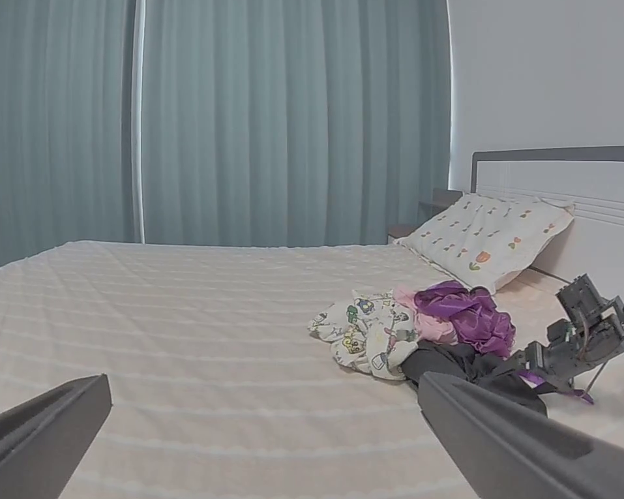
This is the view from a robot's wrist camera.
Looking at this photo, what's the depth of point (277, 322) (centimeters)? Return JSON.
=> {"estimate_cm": 80.7}
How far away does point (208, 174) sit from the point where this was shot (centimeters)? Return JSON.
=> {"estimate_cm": 177.6}
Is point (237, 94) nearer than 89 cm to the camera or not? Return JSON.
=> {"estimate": false}
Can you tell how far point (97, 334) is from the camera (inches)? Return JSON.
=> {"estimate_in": 26.0}
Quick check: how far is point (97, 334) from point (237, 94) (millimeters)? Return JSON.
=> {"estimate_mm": 1466}
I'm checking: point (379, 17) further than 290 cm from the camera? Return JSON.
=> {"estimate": false}
